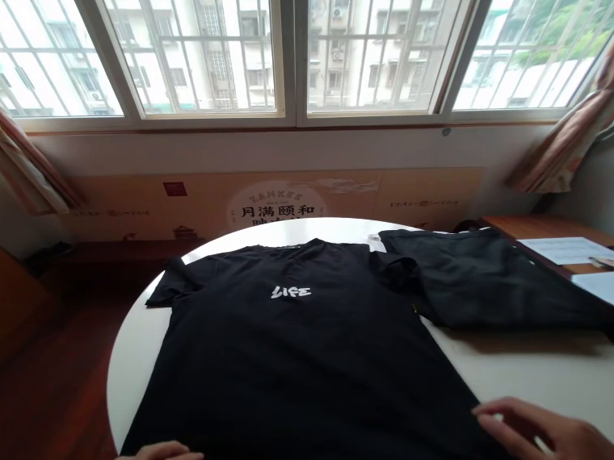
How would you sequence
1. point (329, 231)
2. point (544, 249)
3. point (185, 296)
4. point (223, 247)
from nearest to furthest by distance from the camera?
1. point (185, 296)
2. point (223, 247)
3. point (329, 231)
4. point (544, 249)

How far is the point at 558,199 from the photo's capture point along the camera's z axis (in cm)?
154.8

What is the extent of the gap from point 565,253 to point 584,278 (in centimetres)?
18.1

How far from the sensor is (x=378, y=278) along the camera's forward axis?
0.53 m

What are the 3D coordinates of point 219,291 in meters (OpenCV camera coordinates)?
(-0.170, 0.160, 0.489)

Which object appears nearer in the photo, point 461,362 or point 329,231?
point 461,362

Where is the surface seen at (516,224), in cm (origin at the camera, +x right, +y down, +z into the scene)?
(108.3, -3.2, 141.1)

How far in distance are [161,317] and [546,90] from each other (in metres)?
2.44

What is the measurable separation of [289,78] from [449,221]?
140.4cm

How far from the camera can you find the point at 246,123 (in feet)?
4.03

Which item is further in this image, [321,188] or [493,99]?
[493,99]

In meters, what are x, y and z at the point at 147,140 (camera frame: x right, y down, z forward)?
(-0.787, -0.582, 1.244)

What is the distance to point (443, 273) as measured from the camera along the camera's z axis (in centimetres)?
49.9

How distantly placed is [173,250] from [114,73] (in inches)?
48.35

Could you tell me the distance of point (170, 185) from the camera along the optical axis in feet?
4.53

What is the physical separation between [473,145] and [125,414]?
1812mm

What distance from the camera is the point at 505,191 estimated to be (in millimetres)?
1625

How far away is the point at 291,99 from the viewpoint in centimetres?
119.4

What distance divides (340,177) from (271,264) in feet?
3.34

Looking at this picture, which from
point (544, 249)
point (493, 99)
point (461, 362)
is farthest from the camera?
point (493, 99)

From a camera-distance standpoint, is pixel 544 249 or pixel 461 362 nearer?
pixel 461 362

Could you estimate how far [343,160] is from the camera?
1.40 metres

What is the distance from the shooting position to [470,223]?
4.820 ft
